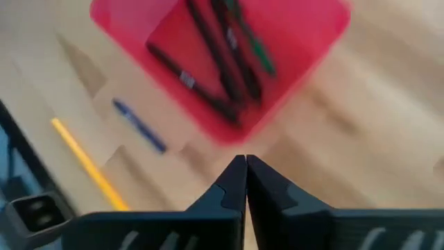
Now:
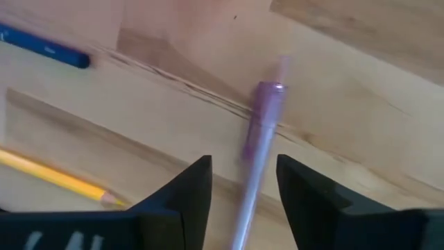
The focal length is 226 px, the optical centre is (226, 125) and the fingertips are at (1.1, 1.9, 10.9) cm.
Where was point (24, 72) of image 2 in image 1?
[134, 142]
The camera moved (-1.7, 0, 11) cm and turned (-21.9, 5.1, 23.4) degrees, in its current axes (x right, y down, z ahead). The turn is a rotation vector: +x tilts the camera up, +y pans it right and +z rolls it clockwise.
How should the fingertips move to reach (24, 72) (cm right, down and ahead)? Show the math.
In image 1: (134, 142)
Lens distortion: small
Corrected for the turn = (134, 142) rotated by (21.9, -5.1, -23.4) degrees = (106, 97)
Parallax in x = 106 - 24 = 82 px
Pixels from centre = 106 - 226 = -120 px
Depth = (focal length × move right - pixels from centre × move ahead) / parallax = (226 × (-1.7) - (-120) × 11) / 82 = (-384.2 - (-1320)) / 82 = 935.8 / 82 = 11.4 cm
Right of the camera = (x - centre x) × depth / focal length = (24 - 226) × 11.4 / 226 = -10.2 cm
Down from the camera = (y - centre y) × depth / focal length = (72 - 125) × 11.4 / 226 = -2.7 cm
From the fingertips = (right, down, depth) - fingertips = (-10.2, -2.7, 11.4) - (1.1, 1.9, 10.9) = (-11.3, -4.6, 0.5) cm
Between the fingers? no
